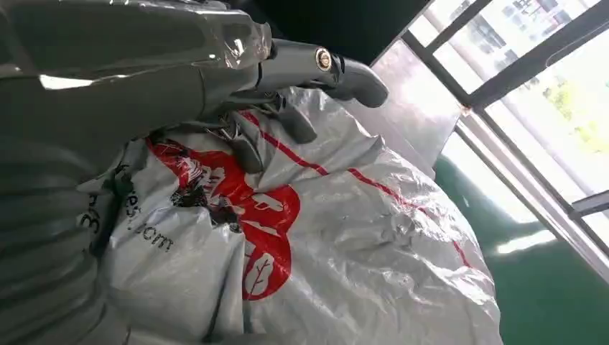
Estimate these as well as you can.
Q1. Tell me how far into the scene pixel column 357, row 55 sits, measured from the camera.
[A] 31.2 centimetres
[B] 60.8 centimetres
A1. A

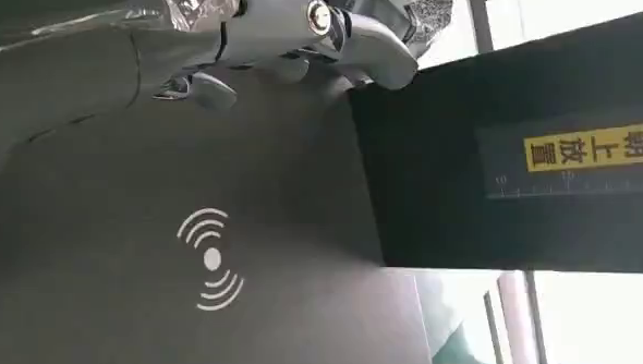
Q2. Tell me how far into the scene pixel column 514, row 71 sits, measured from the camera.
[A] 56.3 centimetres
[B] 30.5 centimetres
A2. B

